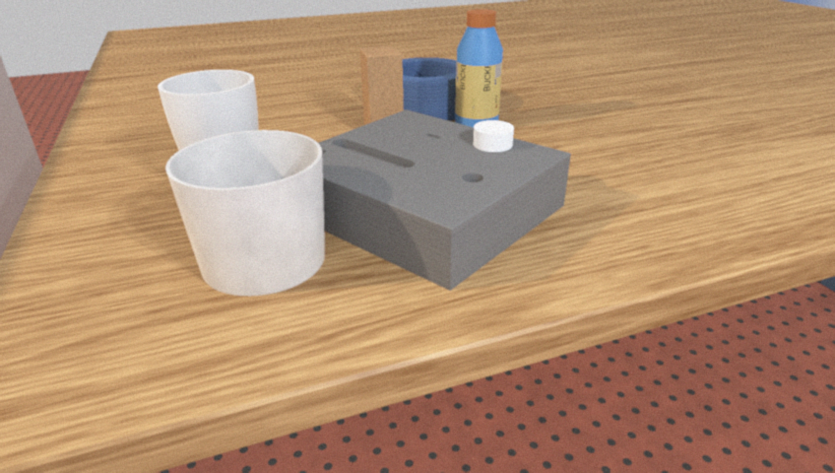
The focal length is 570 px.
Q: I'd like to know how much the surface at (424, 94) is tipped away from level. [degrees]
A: around 90°
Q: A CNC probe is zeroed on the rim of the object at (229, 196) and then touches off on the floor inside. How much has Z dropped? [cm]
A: around 8 cm
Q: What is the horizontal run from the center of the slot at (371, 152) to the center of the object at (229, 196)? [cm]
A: around 11 cm
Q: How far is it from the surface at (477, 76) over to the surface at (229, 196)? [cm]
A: around 34 cm
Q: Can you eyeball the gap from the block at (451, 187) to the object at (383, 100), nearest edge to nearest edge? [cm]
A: around 4 cm
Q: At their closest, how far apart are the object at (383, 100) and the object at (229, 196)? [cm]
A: around 19 cm
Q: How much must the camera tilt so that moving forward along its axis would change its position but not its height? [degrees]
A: around 31°
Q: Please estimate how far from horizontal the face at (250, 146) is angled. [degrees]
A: around 86°
